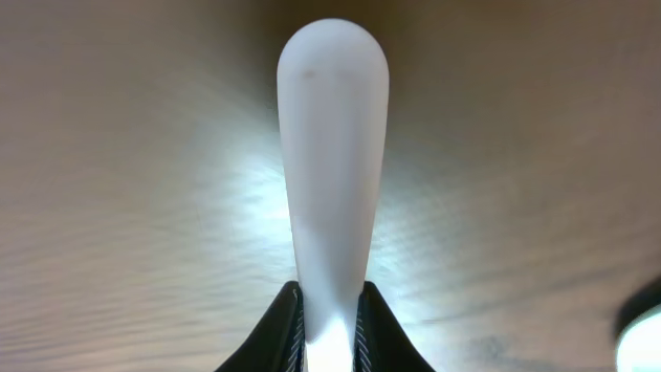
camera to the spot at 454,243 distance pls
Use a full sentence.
From the viewpoint of this photo, the spot at 454,243 is 0.123 m away.
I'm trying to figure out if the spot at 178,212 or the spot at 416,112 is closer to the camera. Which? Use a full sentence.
Depth-wise, of the spot at 178,212 and the spot at 416,112, the nearer is the spot at 416,112.
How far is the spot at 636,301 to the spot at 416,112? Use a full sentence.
The estimated distance from the spot at 416,112 to the spot at 636,301 is 0.121 m.
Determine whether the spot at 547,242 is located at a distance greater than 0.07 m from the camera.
Yes
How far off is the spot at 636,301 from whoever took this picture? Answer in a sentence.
The camera's distance to the spot at 636,301 comes out to 0.134 m.
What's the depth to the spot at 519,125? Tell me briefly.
The spot at 519,125 sits 0.101 m from the camera.
